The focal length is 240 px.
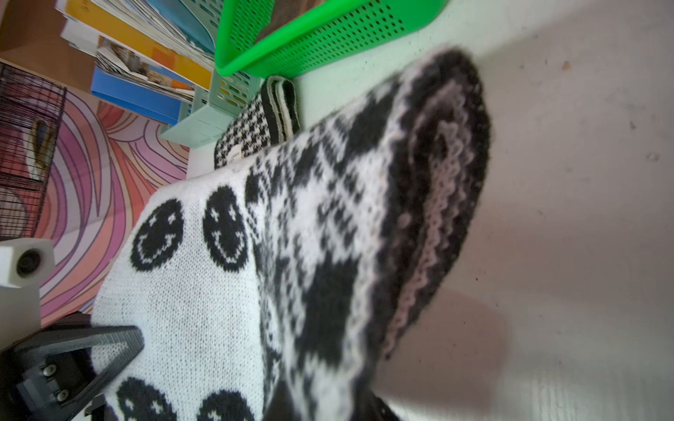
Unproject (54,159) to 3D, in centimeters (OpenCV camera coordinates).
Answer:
(-63.2, -11.1, 54.6)

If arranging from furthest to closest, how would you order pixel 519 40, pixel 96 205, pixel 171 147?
pixel 171 147 > pixel 96 205 > pixel 519 40

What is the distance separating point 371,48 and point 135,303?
34.6cm

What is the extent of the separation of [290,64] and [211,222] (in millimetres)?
261

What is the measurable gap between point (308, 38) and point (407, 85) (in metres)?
0.257

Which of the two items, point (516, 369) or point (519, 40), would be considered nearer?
point (516, 369)

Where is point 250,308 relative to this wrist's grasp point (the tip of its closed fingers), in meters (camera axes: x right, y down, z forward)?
(-0.056, 0.016, 0.077)

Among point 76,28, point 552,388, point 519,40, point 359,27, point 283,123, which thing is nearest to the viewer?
point 552,388

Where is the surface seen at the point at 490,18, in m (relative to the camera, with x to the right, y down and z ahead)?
(0.148, -0.161, 0.212)

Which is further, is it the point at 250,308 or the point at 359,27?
the point at 359,27

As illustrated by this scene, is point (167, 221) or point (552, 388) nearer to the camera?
point (552, 388)

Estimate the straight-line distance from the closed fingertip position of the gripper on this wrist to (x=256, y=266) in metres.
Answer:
0.086

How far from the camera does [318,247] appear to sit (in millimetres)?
68

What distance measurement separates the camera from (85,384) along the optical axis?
0.653 ft

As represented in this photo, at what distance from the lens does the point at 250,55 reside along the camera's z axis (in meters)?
0.303

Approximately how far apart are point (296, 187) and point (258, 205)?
0.077m

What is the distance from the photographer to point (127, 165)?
0.652 meters

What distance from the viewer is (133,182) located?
657mm

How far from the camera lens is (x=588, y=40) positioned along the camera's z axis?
0.549ft

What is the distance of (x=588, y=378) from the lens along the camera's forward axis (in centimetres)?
14.3

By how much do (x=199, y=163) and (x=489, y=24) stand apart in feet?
2.140

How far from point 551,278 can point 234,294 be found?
224 mm

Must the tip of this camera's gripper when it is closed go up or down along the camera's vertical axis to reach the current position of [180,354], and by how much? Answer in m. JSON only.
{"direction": "down", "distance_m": 0.057}

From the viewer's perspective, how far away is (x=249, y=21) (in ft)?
1.384

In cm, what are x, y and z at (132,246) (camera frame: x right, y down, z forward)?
(-18.3, 3.1, 22.2)

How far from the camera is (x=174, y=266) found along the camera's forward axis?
0.198 meters

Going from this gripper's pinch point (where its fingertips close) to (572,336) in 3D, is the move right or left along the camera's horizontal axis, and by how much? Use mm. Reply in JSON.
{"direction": "right", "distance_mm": 156}
